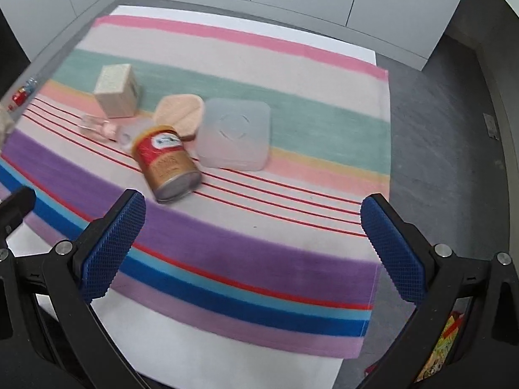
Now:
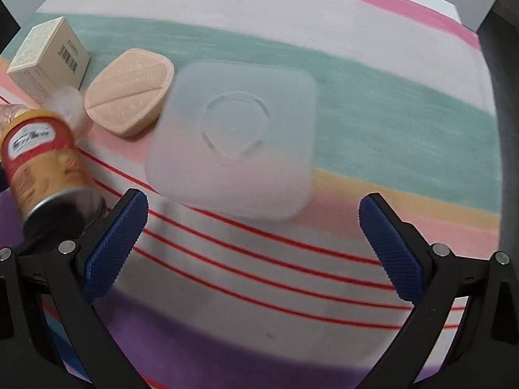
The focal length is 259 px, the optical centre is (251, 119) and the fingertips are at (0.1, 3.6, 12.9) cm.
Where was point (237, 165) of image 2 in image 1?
[236, 143]
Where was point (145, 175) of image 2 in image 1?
[196, 154]
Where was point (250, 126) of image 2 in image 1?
[240, 127]
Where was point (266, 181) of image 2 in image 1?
[248, 150]
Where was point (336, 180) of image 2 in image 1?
[282, 152]
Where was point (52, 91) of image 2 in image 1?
[125, 108]
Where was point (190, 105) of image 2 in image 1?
[213, 118]
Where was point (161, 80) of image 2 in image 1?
[198, 108]
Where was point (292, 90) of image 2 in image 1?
[260, 111]
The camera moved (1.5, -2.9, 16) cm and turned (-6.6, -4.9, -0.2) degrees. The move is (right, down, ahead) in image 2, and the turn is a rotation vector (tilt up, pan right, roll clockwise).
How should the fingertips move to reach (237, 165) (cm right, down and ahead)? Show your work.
Same point in image 1: (236, 143)
Lens distortion: small
With the camera's turn undone = (236, 143) rotated by (6.6, 4.9, 0.2) degrees = (258, 113)
Disparity in y = 113 − 165 = -52 px
Pixels from centre = 113 − 119 = -6 px
Depth = (focal length × move down − pixels from centre × move ahead) ÷ disparity = (259 × (-2.9) − (-6) × 16) ÷ (-52) = (-751.1 − (-96)) ÷ (-52) = -655.1 ÷ (-52) = 12.6 cm
Right of the camera = (x − centre x) × depth ÷ focal length = (237 − 251) × 12.6 ÷ 259 = -0.7 cm
Down from the camera = (y − centre y) × depth ÷ focal length = (165 − 119) × 12.6 ÷ 259 = 2.2 cm
Offset = (right, down, depth) − fingertips = (-0.7, 2.2, 12.6) − (0.1, 3.6, 12.9) = (-0.8, -1.4, -0.3) cm
Between the fingers? maybe
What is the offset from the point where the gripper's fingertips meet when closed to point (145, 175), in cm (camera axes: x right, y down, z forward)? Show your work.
Same point in image 1: (196, 154)
Lens distortion: too large to triangulate
Depth ≈ 14.3 cm
Right of the camera ≈ -6.3 cm
Down from the camera ≈ 3.3 cm
Offset = (right, down, depth) − fingertips = (-6.3, 3.3, 14.3) − (0.1, 3.6, 12.9) = (-6.4, -0.3, 1.4) cm
Between the fingers? no
